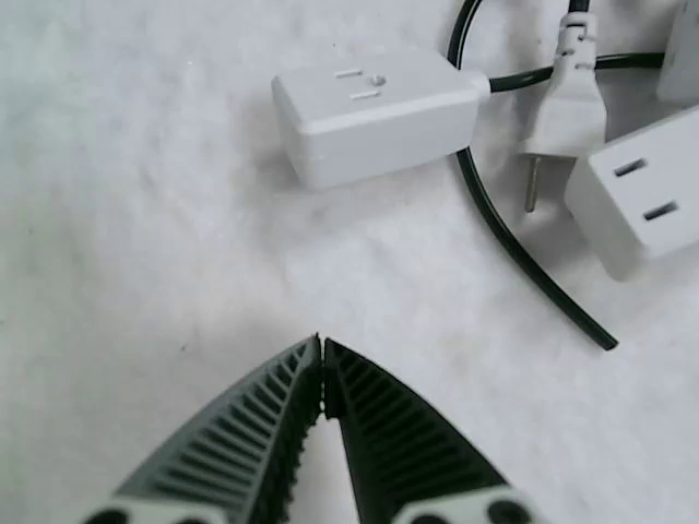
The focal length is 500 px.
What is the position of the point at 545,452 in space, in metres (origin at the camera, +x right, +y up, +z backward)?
(0.051, -0.049, -0.124)

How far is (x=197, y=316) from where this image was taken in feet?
0.43

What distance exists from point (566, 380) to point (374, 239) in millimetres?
60

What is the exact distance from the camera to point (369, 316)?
129mm

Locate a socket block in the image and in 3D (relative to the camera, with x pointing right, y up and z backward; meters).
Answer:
[370, 109], at (0.007, 0.032, -0.110)

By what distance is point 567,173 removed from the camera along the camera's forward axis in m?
0.13

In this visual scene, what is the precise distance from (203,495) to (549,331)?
91 mm

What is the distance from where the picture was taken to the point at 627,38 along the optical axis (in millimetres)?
133

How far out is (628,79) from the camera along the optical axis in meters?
0.13

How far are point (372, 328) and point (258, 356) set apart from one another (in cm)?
3.1

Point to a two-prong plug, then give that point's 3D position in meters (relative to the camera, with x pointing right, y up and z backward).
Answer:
(570, 103), at (0.058, 0.038, -0.124)

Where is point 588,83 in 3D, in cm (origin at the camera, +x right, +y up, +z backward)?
(6.2, 4.3, -12.3)

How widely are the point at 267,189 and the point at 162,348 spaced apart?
5.1 cm

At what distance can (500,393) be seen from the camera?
126 millimetres

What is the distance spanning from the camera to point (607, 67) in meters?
0.13

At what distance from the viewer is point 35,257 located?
0.14 meters
